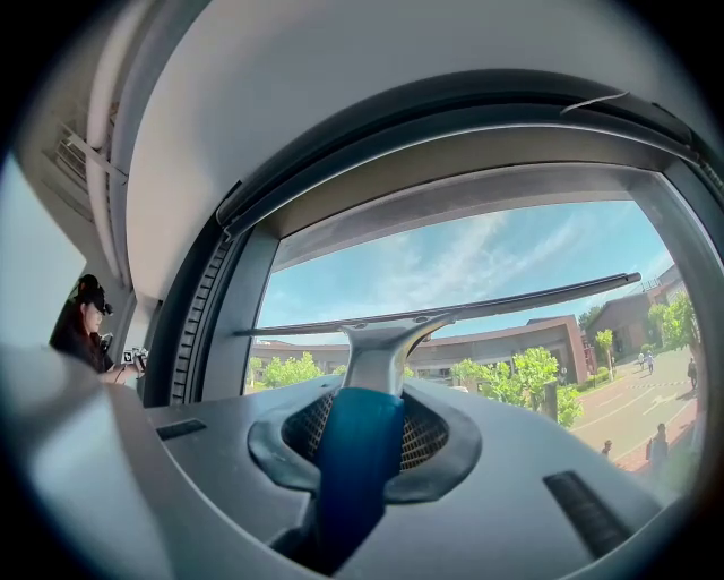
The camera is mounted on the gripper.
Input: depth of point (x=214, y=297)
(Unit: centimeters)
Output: 16.5
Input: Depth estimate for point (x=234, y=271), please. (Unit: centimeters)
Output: 18.2
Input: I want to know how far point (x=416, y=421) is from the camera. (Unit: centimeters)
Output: 6.9
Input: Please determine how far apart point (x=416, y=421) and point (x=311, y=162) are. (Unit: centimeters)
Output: 19.7
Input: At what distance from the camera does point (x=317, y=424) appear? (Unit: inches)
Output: 2.8
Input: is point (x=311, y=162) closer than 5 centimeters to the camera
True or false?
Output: false
